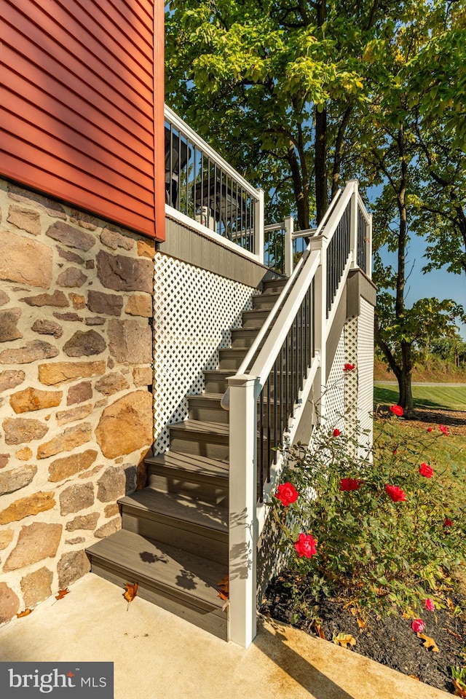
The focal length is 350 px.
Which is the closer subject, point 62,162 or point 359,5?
point 62,162

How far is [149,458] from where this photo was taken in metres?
2.92

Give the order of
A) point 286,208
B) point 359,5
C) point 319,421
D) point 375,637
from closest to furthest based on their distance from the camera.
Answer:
1. point 375,637
2. point 319,421
3. point 359,5
4. point 286,208

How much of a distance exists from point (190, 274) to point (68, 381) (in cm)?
168

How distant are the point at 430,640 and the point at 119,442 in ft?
7.29

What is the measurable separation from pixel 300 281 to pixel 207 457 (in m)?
1.62

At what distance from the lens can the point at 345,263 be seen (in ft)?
13.8

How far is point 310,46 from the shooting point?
5.24 metres

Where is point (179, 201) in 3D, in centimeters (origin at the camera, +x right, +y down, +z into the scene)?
(-54, -150, 357)

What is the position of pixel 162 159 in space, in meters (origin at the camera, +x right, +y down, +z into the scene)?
(-0.61, -1.64, 3.06)

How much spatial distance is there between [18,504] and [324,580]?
180 centimetres

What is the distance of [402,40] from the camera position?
290 inches

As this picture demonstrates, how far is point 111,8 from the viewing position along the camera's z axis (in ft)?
8.61

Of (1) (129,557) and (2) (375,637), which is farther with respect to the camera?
(1) (129,557)

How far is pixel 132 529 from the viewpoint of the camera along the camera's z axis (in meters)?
2.62

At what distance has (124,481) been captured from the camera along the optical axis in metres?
2.71

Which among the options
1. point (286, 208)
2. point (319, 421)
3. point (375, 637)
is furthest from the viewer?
point (286, 208)

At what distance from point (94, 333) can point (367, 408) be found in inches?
168

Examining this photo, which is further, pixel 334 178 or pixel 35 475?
pixel 334 178

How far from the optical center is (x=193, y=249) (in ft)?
11.6

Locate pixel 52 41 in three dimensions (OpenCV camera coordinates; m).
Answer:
(-1.12, -1.91, 2.19)

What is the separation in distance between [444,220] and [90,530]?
1124 centimetres

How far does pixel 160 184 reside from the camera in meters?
3.02
